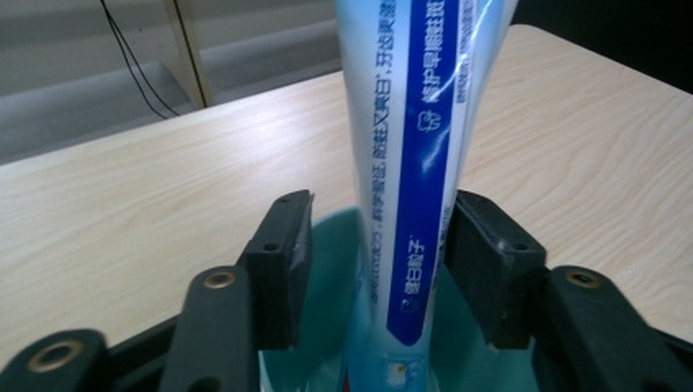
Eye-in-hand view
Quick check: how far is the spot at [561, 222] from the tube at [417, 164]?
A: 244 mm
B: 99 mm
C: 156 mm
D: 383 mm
A: 244 mm
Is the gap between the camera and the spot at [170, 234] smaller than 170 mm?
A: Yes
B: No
B: No
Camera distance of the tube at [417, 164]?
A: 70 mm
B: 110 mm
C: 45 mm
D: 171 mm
A: 70 mm
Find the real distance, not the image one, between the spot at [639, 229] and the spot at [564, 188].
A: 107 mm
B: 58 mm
B: 58 mm
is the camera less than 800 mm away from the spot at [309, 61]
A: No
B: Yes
A: No
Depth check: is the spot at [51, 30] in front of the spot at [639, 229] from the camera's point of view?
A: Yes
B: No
B: No
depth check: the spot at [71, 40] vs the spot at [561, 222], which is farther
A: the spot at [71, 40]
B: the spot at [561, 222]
A: the spot at [71, 40]
